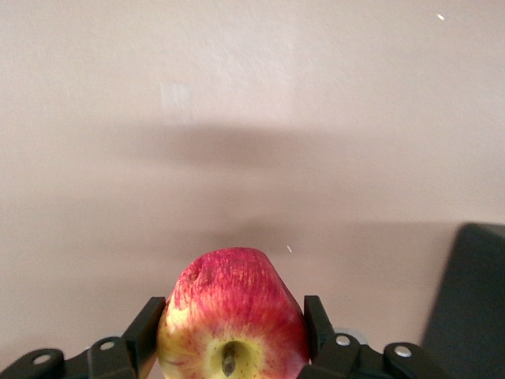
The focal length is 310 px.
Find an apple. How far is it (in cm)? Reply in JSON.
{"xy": [232, 323], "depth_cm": 12.4}
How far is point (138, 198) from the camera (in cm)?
26.6
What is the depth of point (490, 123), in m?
0.256
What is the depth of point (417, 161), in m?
0.264
